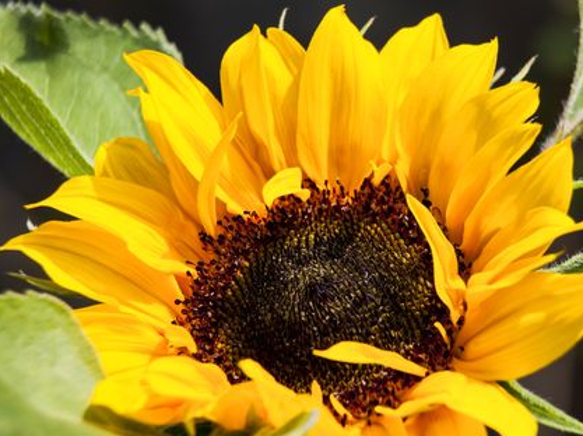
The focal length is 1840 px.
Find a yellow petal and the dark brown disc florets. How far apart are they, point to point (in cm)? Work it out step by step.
Yellow petal: at (340, 104), depth ≈ 53.3 cm
Dark brown disc florets: at (319, 292), depth ≈ 52.8 cm
Difference across the image ≈ 5.5 cm
Depth difference = 53.3 - 52.8 = 0.5 cm
Total distance = √(difference across the image² + depth difference²) = √(5.5² + 0.5²) = 5.5 cm
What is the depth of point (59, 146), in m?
0.544
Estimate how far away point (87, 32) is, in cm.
59.9
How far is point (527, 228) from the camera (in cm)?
48.8
